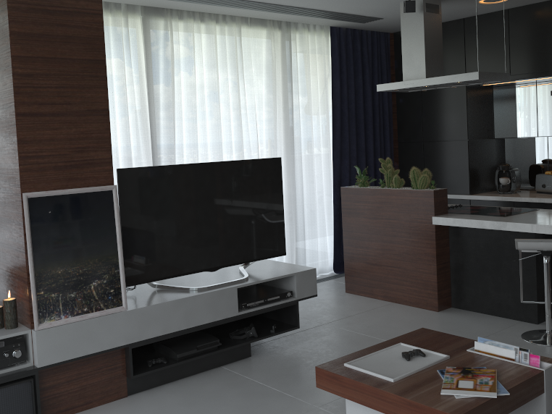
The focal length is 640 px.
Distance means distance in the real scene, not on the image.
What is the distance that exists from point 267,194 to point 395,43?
132 inches

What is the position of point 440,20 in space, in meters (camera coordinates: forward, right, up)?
(5.36, 1.41, 1.60)

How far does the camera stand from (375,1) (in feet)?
17.5

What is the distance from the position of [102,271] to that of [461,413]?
6.68 ft

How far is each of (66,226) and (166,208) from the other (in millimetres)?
708

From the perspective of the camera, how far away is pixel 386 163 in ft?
17.8

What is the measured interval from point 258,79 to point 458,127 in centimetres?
213

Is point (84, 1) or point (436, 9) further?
point (436, 9)

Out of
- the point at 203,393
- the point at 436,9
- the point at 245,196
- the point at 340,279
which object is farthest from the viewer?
the point at 340,279

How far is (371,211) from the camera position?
5477 millimetres

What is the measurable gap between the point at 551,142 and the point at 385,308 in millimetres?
2697

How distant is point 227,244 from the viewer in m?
4.28

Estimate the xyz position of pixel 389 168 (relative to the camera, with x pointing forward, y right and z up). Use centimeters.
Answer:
(535, 96, 33)

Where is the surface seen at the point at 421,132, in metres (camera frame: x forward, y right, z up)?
(6.85, 1.58, 0.81)

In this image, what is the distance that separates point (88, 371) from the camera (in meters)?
3.57

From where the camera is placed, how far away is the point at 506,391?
8.50 ft

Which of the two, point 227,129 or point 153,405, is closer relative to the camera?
point 153,405

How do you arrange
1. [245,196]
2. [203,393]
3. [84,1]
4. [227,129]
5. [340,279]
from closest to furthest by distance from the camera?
[84,1], [203,393], [245,196], [227,129], [340,279]

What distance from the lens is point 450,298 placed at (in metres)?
5.13

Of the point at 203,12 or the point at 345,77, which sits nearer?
the point at 203,12

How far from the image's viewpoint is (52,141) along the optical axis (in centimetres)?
337

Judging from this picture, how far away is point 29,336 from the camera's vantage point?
11.0 ft

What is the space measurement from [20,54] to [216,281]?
1.84 m
